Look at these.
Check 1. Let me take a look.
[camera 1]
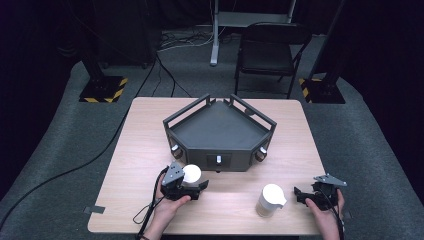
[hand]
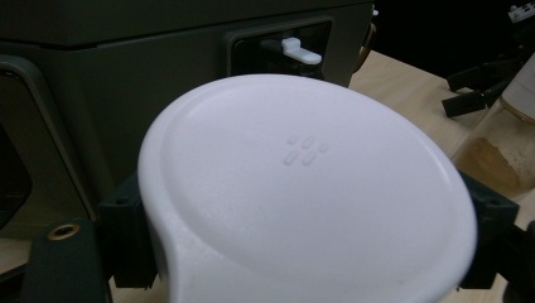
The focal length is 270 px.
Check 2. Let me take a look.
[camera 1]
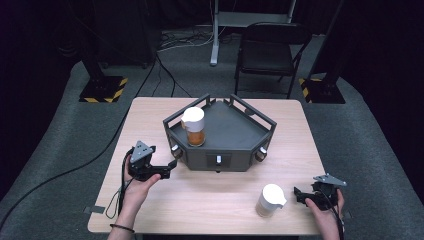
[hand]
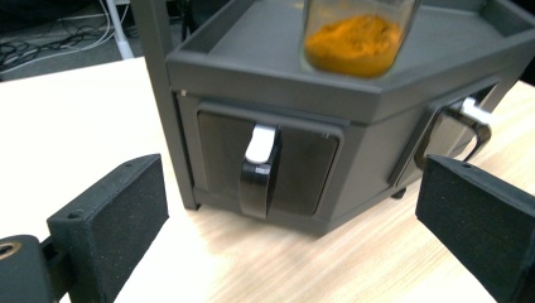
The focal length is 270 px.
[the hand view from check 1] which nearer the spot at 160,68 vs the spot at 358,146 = the spot at 358,146
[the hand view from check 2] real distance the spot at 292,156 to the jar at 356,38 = 72 millimetres
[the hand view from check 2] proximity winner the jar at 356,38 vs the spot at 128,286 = the jar at 356,38
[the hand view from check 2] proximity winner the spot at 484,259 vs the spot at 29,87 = the spot at 484,259
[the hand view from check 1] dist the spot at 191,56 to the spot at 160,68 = 20 millimetres
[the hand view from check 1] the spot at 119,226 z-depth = 75 millimetres
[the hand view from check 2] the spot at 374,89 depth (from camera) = 128 millimetres
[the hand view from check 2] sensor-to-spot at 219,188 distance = 196 millimetres
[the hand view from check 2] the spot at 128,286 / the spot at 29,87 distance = 314 millimetres
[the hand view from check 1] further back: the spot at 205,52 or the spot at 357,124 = the spot at 205,52
